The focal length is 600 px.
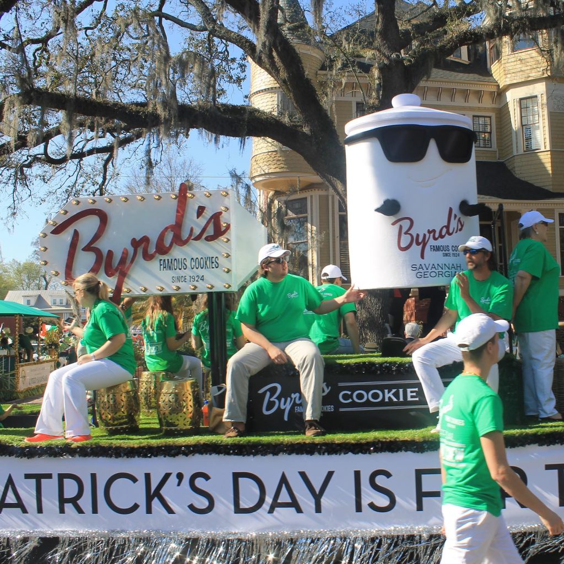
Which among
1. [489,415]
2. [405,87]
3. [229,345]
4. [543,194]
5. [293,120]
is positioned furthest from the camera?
[543,194]

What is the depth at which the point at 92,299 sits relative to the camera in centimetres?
473

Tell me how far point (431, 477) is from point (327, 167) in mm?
6336

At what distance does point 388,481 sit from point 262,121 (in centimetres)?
685

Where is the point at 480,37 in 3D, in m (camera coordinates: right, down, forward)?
(3.08, -3.80, 9.38)

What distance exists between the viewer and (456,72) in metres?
19.8

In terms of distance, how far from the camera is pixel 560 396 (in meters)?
5.12

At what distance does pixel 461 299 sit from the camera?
180 inches

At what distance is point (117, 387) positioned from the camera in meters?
5.09

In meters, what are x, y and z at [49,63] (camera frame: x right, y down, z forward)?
(-4.03, -3.78, 10.45)

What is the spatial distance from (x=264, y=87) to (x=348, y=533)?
635 inches

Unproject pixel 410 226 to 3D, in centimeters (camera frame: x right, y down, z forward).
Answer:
(102, -44, 483)

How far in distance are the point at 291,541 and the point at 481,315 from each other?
2.22m

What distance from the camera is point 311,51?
58.2ft

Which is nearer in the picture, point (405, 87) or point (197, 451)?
point (197, 451)

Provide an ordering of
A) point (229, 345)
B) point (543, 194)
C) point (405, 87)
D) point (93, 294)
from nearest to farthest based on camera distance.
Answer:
1. point (93, 294)
2. point (229, 345)
3. point (405, 87)
4. point (543, 194)

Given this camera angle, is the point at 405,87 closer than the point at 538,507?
No

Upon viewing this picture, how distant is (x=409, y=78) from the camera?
949 centimetres

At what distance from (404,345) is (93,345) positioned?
255cm

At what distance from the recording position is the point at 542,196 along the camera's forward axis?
1819 cm

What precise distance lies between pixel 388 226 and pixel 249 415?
73.7 inches

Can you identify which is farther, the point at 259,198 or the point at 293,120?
the point at 259,198

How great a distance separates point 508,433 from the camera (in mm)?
4148
